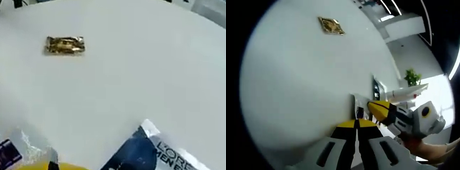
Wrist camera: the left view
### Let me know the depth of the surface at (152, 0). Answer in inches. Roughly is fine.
About 31 in.

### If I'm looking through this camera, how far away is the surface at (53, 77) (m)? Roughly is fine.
About 0.20 m.

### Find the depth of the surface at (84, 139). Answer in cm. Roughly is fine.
About 14 cm.

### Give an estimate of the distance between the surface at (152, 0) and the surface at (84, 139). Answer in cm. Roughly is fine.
About 83 cm.

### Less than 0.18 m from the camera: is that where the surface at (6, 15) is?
No.

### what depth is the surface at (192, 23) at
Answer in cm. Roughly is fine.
About 59 cm.

